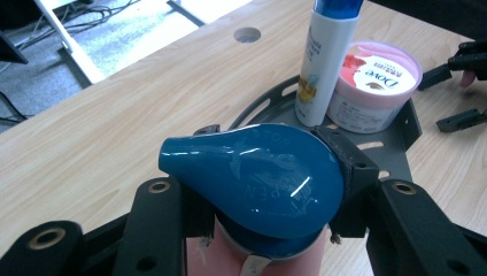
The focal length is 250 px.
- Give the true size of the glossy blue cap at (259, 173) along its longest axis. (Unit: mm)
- about 58 mm
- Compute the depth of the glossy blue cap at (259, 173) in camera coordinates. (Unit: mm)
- about 73 mm
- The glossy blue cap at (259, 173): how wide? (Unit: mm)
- about 32 mm
